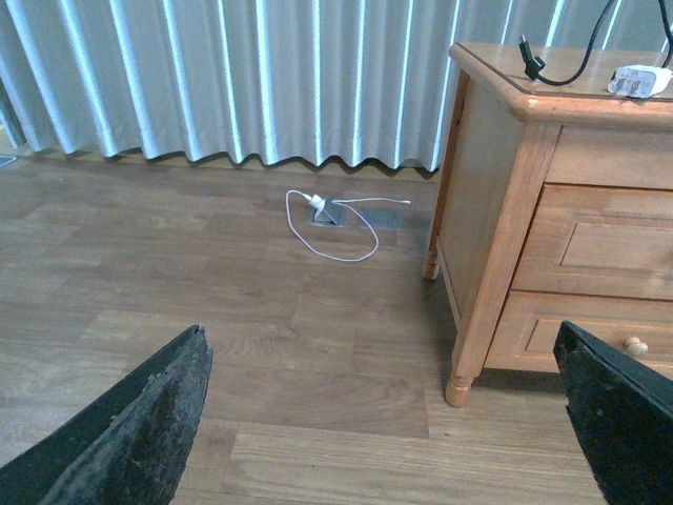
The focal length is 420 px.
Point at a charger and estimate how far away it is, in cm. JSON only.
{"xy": [638, 80], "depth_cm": 38.6}
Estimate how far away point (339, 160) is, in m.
1.605
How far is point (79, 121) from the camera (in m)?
1.468
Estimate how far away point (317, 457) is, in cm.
62.7
